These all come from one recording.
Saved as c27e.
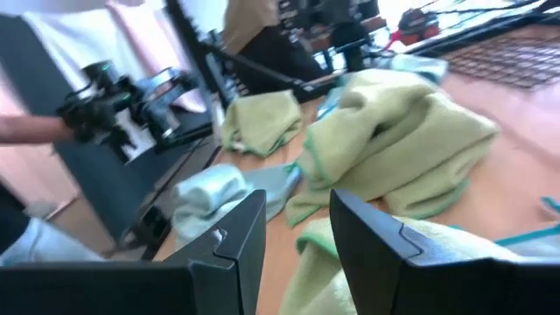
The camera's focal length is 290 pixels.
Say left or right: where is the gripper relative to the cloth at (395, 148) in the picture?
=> left
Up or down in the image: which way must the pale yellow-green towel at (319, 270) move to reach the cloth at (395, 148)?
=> up
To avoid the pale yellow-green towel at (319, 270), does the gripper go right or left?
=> left
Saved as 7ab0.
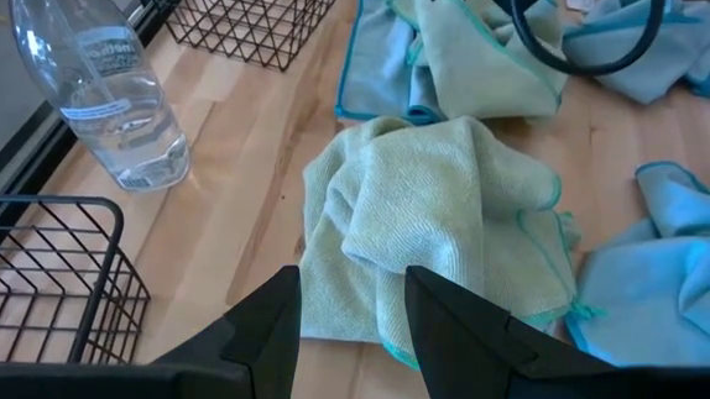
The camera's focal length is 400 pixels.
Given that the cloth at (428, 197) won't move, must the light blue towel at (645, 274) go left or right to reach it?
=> left
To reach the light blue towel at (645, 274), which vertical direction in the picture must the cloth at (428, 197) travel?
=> down
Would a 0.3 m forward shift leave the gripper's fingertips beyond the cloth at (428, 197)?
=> yes
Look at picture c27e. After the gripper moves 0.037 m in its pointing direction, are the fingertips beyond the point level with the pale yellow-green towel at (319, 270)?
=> no
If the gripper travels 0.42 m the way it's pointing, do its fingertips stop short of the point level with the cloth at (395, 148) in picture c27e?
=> no
